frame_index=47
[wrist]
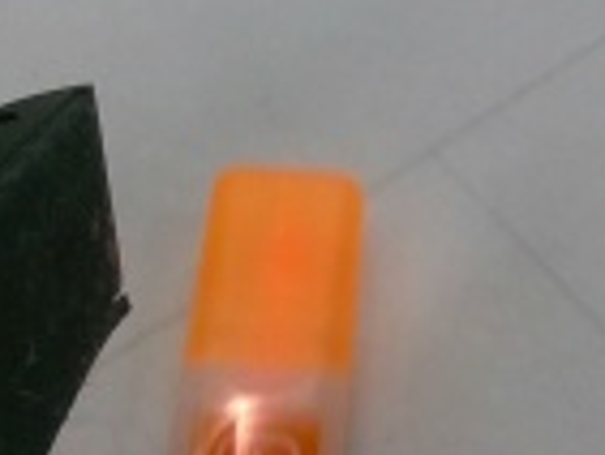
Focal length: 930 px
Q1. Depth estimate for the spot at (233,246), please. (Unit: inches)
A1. 6.0 inches.

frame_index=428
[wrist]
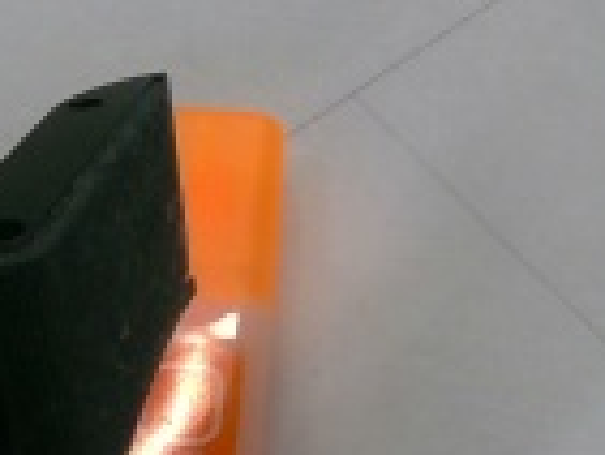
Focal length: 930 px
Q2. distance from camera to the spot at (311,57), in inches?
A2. Maybe 7.5 inches.

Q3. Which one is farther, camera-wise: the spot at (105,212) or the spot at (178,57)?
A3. The spot at (178,57) is the more distant one.

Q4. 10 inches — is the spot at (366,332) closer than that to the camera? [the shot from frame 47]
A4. Yes.

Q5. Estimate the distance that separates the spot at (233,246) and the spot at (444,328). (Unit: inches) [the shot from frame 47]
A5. I get 1.6 inches.

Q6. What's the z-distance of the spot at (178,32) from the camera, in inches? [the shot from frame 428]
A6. Estimated at 7.6 inches.

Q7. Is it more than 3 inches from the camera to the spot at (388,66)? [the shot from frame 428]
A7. Yes.

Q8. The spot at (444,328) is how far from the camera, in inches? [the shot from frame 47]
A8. Estimated at 6.4 inches.

